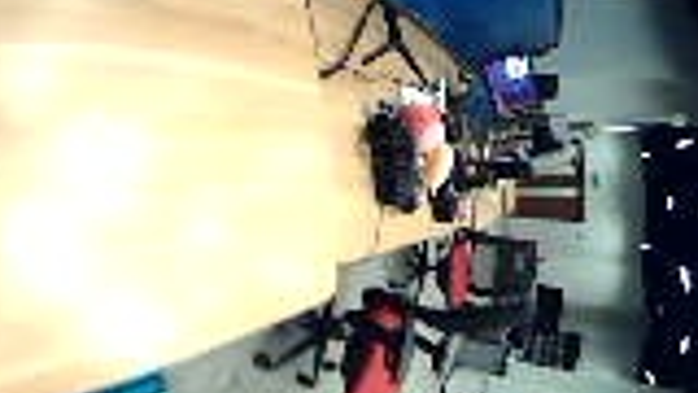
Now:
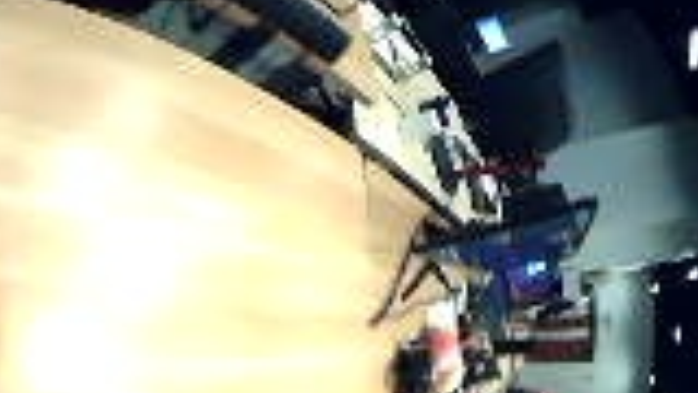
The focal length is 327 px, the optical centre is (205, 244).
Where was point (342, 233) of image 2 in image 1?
out of view
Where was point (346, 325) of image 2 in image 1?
[282, 45]
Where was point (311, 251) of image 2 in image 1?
out of view
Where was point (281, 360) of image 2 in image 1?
[189, 57]
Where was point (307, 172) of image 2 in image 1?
out of view
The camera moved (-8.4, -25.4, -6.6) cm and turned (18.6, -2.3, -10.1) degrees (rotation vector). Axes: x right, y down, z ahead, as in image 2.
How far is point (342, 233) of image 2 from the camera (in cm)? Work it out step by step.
In image 1: out of view, so can't triangulate
Estimated depth ≈ 56.4 cm
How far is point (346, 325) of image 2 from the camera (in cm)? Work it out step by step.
In image 1: (282, 45)
Lens distortion: too large to triangulate
Estimated depth ≈ 53.8 cm
